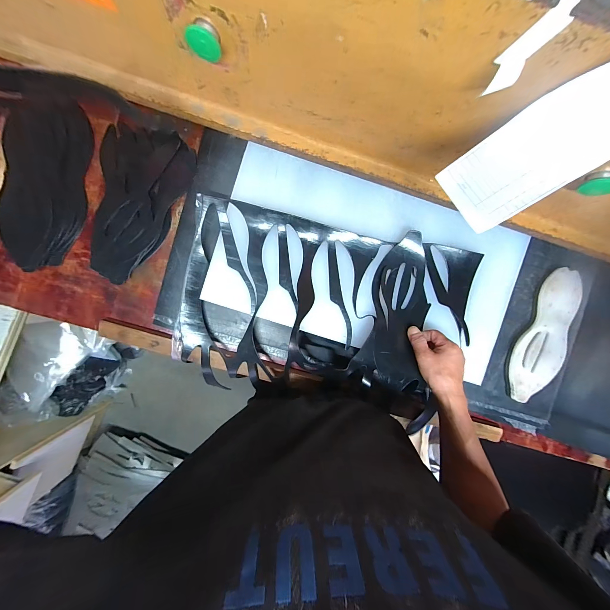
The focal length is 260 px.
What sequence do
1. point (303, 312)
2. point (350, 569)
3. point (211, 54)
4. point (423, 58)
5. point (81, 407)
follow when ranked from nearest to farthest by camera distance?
point (350, 569), point (423, 58), point (211, 54), point (303, 312), point (81, 407)

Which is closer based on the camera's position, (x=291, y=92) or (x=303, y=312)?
(x=291, y=92)

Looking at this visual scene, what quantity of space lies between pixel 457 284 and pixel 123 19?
0.65 meters

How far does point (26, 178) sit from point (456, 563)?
2.678 ft

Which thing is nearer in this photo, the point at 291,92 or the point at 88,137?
the point at 291,92

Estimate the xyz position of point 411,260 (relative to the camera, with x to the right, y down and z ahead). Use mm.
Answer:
(211, -87, 519)

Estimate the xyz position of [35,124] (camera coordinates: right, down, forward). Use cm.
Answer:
(-49.2, -33.0, 48.0)

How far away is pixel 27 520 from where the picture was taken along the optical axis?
1.08 meters

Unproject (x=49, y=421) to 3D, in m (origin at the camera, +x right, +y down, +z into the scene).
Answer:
(-1.022, 0.467, 1.048)

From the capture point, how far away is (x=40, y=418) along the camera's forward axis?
40.08 inches

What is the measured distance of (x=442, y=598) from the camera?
180mm

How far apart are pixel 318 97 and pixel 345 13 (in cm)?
10.8

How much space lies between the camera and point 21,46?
40.4 centimetres

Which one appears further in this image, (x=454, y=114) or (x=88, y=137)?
(x=88, y=137)

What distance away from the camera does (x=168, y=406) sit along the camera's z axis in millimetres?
1462

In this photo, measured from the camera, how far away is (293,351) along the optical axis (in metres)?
0.47

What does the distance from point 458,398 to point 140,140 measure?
74.1 centimetres

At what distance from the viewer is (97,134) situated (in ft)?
1.64

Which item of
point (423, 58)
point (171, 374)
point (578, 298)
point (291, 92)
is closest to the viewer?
point (423, 58)

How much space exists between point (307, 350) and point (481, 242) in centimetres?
42.5

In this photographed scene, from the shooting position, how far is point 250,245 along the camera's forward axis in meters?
0.50

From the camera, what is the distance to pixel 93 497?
1159 millimetres

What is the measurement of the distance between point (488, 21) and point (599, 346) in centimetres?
70.1
